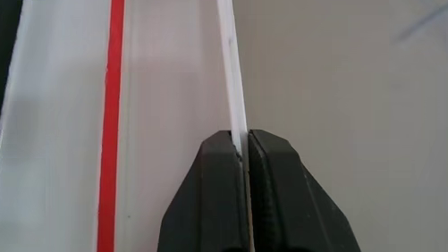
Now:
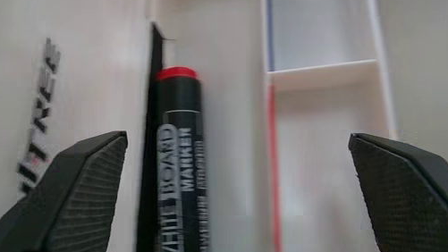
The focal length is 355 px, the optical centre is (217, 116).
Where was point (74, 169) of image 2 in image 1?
on the gripper
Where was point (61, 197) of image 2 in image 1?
on the gripper
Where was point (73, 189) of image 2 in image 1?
on the gripper
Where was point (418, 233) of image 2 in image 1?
on the gripper
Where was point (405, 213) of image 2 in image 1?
on the gripper
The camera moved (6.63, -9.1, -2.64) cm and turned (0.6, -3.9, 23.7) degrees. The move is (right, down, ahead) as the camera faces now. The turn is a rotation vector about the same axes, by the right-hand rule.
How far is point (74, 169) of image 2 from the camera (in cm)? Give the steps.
Same point in image 1: it moves with the camera, so can't triangulate
Depth ~ 7.0 cm
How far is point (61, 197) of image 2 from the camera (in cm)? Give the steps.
Same point in image 1: it moves with the camera, so can't triangulate
Depth ~ 6.3 cm
